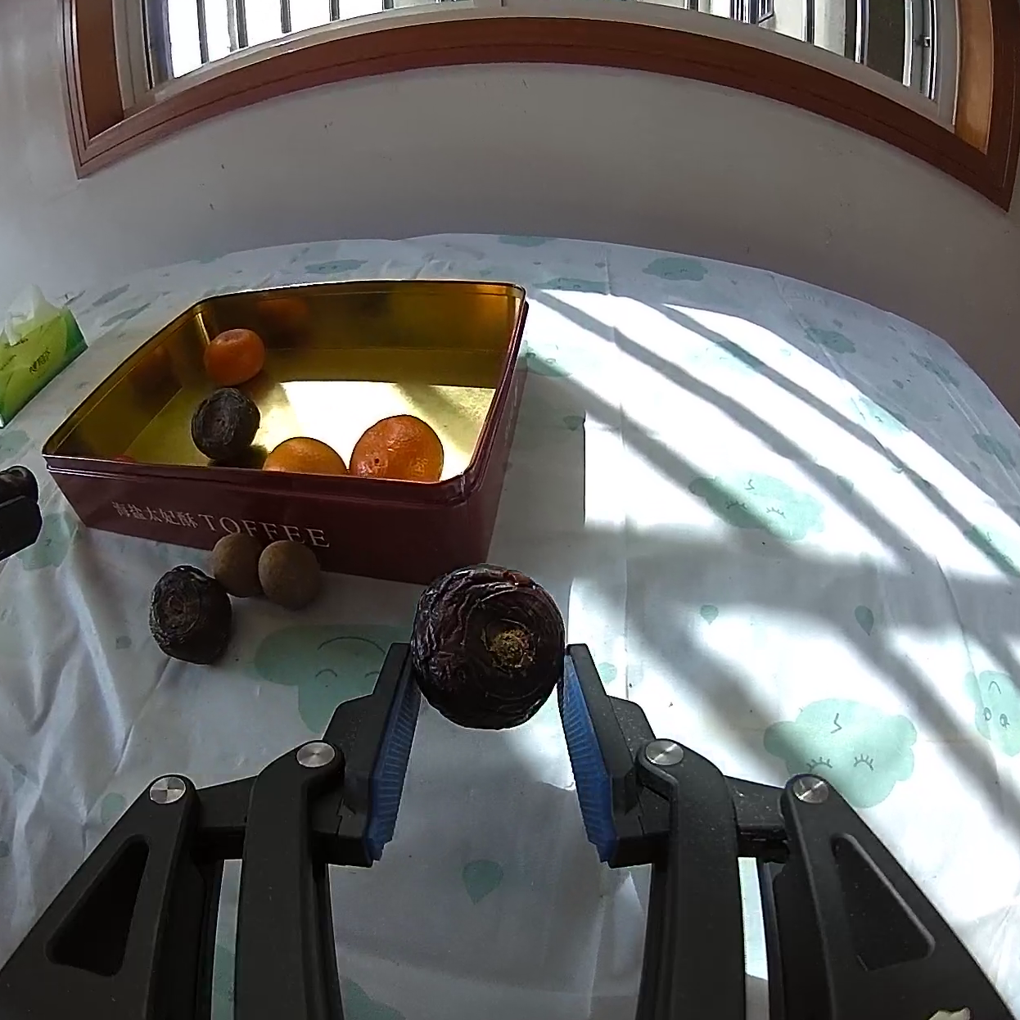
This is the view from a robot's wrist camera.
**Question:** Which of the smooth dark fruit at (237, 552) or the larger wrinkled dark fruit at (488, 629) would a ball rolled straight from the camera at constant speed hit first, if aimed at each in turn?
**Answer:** the larger wrinkled dark fruit

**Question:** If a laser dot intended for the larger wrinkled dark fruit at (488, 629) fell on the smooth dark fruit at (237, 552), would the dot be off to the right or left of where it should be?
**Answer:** left

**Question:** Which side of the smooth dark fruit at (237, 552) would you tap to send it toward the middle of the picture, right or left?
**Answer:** left

